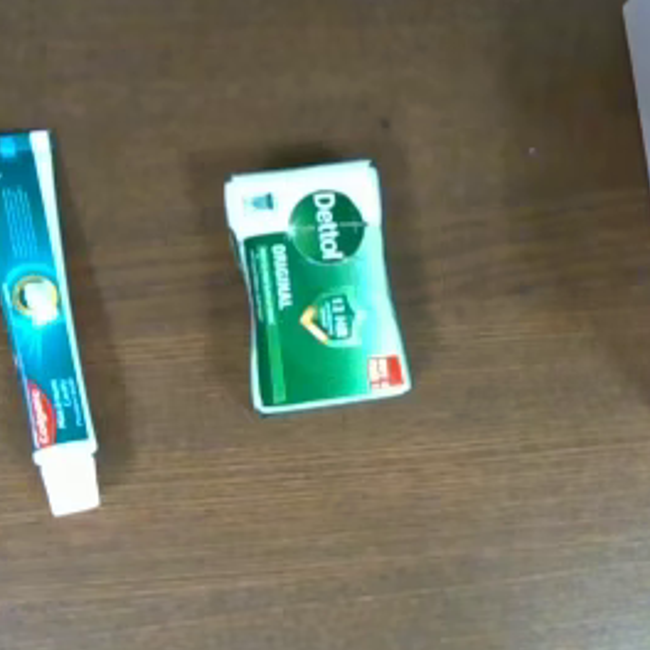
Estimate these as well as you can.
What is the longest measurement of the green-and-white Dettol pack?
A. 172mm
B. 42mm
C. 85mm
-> C
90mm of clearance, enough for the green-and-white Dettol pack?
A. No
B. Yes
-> B
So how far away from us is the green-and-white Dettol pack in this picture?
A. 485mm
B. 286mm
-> B
